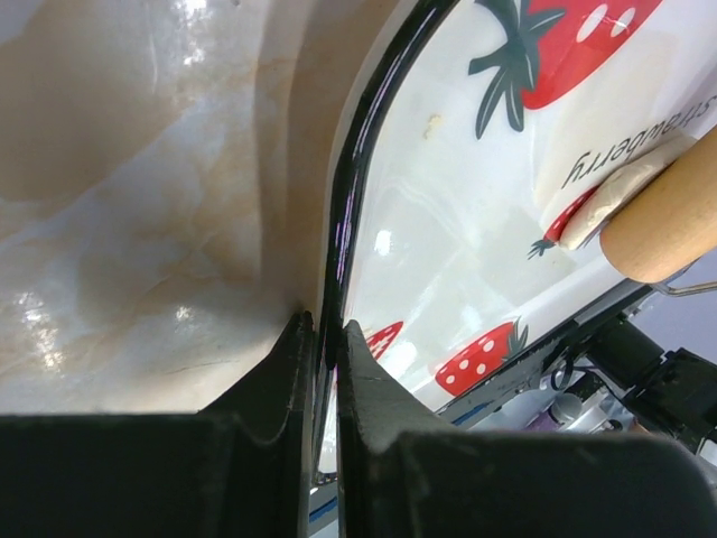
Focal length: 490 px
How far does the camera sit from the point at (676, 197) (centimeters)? Measured from the camera, the point at (676, 197) is 22.9 centimeters away.
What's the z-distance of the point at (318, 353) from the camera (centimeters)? The distance from the camera to the point at (318, 353) is 13.8 centimeters.
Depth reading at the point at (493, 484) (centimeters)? Looking through the camera, the point at (493, 484) is about 3.7 centimeters away.
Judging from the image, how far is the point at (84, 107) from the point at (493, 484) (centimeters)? The point at (493, 484) lies at a distance from the point at (84, 107) of about 7.0 centimeters.
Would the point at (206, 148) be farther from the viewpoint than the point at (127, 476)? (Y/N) Y.
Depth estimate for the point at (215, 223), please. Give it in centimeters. From the lens, the point at (215, 223) is about 9.8 centimeters away.
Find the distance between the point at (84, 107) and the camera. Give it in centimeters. The depth of the point at (84, 107) is 6.6 centimeters.
